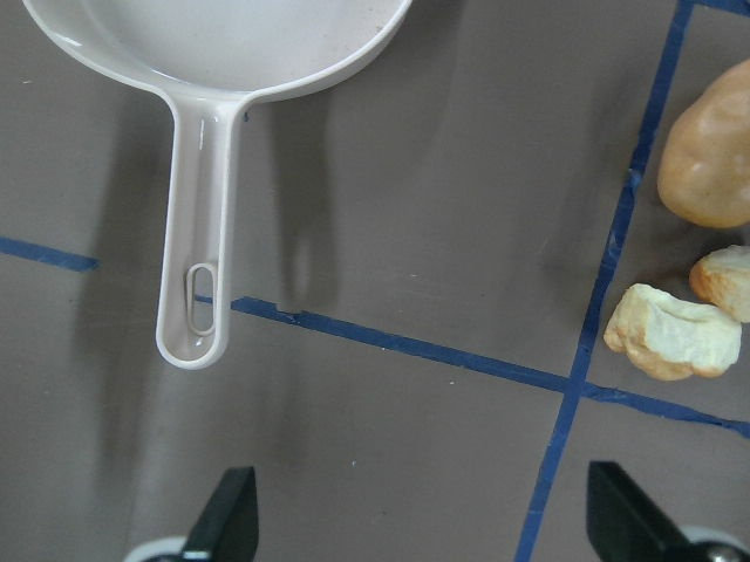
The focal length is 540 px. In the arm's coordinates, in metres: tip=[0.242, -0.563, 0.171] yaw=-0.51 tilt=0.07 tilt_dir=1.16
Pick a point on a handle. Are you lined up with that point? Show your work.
Handle: at (202, 146)
Spot straight below the gripper: (401, 365)
Error right in the picture ≈ -0.091 m
Error up in the picture ≈ 0.119 m
Picture right, in the arm's axes = (cos(yaw), sin(yaw)) = (cos(-0.51), sin(-0.51)) = (0.873, -0.488)
Picture up, in the arm's axes = (-sin(yaw), cos(yaw)) = (0.488, 0.873)
Move = error right × picture right + error up × picture up = -0.091 × (0.873, -0.488) + 0.119 × (0.488, 0.873) = (-0.021, 0.148) m
New position = tip + move = (0.242, -0.563) + (-0.021, 0.148) = (0.221, -0.415) m
Distance to move = √((-0.021)² + 0.148²) = 0.149 m
Lined up (within 0.02 m)? 0.149 ≥ 0.02, so no
